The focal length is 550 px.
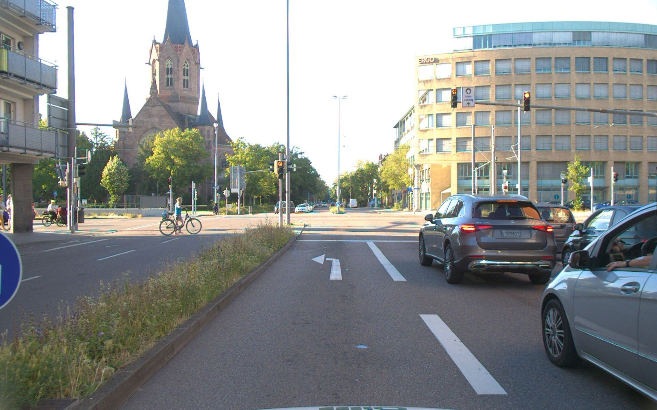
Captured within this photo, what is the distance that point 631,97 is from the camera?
261 ft

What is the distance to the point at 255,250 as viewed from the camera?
1311 cm

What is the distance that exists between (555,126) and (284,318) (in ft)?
259

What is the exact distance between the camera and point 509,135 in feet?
260

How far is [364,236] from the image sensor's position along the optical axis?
22.5m

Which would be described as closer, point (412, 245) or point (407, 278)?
point (407, 278)

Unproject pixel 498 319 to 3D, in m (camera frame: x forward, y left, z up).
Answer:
(7.19, -2.14, -1.46)

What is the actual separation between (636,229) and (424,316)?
131 inches

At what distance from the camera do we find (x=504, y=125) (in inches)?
3116

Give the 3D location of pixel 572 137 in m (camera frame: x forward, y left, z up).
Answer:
(78.25, -33.78, 8.66)

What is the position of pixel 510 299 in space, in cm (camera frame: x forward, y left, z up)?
(866, -277, -146)

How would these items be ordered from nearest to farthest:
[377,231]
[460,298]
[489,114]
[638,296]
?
[638,296], [460,298], [377,231], [489,114]

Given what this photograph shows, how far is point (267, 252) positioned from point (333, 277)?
3.12 m

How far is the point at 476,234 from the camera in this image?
9.69 metres

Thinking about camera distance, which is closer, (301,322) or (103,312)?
(103,312)

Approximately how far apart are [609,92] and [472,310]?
81.7 meters

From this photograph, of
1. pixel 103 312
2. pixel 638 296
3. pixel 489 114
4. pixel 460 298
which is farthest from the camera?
pixel 489 114

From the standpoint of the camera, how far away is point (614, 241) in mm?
4615

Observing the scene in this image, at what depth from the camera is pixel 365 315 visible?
24.2ft

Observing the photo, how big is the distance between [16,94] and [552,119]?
231ft

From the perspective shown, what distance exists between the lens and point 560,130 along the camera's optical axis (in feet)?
257

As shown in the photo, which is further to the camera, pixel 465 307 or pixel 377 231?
pixel 377 231

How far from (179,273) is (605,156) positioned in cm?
8104
